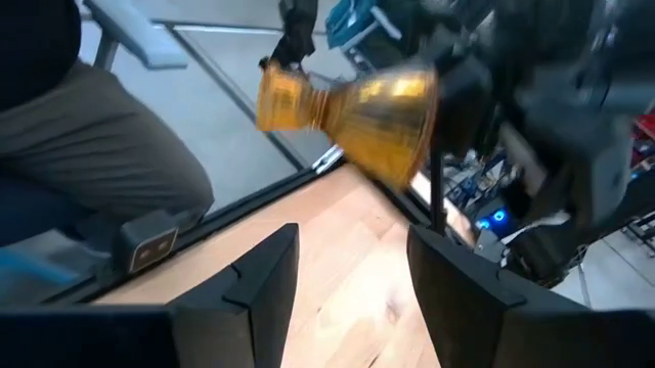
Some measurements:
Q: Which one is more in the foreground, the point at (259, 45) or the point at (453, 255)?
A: The point at (453, 255).
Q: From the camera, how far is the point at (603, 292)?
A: 3101 millimetres.
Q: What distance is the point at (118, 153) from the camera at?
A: 604 millimetres.
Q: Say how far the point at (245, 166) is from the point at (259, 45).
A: 1439 millimetres.
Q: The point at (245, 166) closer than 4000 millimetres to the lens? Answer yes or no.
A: Yes.
